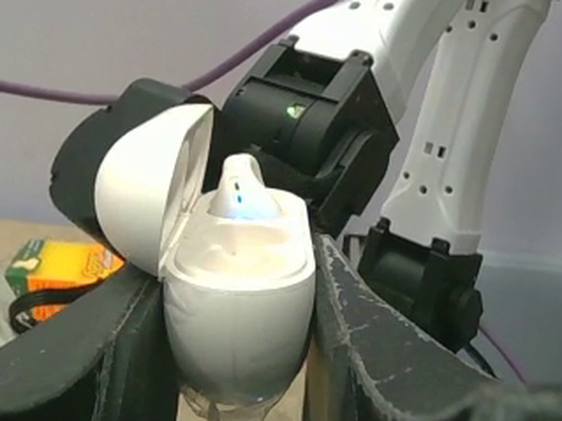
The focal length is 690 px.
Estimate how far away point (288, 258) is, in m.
0.109
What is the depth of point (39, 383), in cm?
7.3
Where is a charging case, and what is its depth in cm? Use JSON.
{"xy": [240, 275], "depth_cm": 10.4}
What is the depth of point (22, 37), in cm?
79.7
